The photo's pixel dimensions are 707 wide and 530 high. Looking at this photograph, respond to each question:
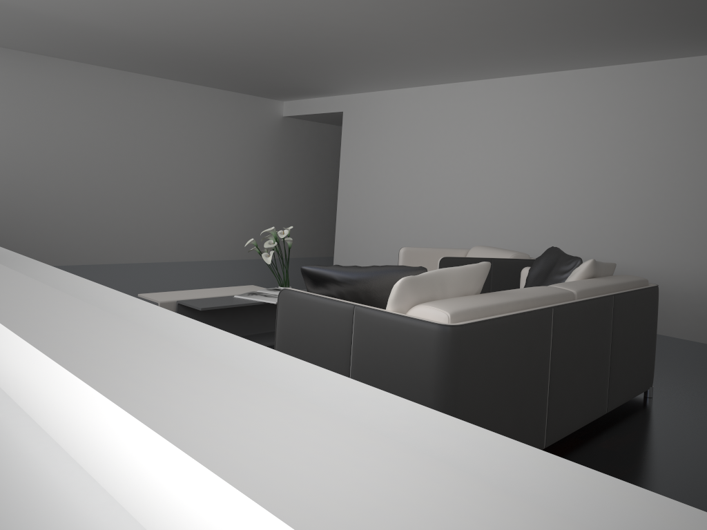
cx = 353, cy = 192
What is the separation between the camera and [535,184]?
6.44 m

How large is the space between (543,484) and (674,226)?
5.68m

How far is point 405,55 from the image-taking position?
19.8 feet

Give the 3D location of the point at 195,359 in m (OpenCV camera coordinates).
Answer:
(-0.14, 0.14, 0.52)

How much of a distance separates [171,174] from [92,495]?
27.3 ft

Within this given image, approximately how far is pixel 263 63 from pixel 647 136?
404 centimetres

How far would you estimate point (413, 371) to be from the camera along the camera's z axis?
2133 millimetres

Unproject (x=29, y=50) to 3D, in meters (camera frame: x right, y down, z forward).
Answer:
(-3.71, -1.62, 6.96)

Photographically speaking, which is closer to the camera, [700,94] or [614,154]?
[700,94]

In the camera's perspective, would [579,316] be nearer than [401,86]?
Yes

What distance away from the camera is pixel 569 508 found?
0.42 meters

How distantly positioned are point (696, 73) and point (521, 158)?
72.6 inches

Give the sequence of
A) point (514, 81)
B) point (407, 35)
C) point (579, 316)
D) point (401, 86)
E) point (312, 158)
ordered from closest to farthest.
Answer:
point (579, 316) → point (407, 35) → point (514, 81) → point (401, 86) → point (312, 158)

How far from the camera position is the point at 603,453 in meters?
2.72

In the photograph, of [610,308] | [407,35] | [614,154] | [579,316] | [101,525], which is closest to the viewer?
[101,525]

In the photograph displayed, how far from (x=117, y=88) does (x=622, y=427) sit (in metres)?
6.93

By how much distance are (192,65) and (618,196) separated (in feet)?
16.1

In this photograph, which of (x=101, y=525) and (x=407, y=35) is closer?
(x=101, y=525)

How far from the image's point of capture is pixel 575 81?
618 centimetres

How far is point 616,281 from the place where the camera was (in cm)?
333

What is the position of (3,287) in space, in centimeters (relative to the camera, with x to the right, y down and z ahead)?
(-46, 13, 80)

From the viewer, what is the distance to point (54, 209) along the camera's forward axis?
733 centimetres

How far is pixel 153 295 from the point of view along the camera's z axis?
13.6 feet
